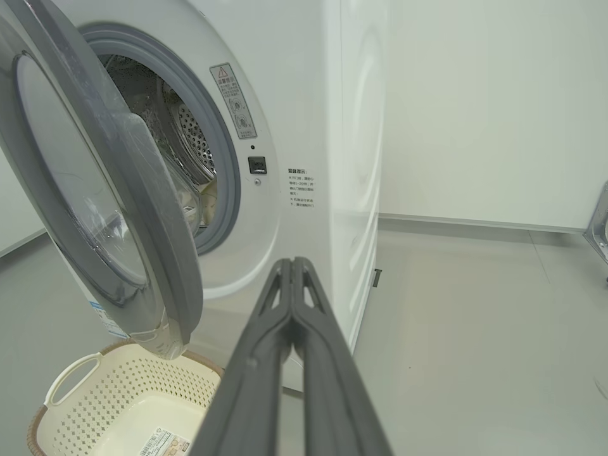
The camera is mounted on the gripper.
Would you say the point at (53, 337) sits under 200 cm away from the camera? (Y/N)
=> Y
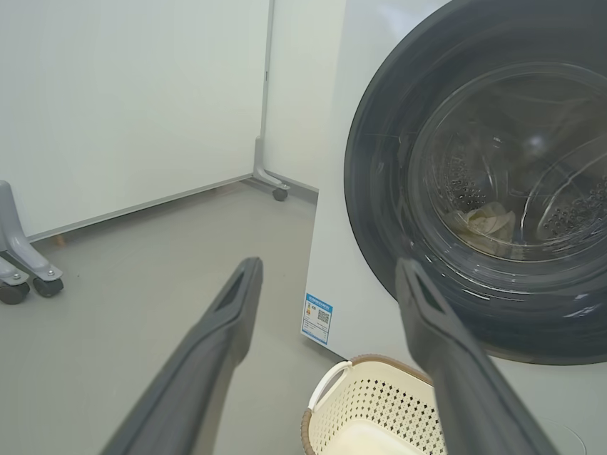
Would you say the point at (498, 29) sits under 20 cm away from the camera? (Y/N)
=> N
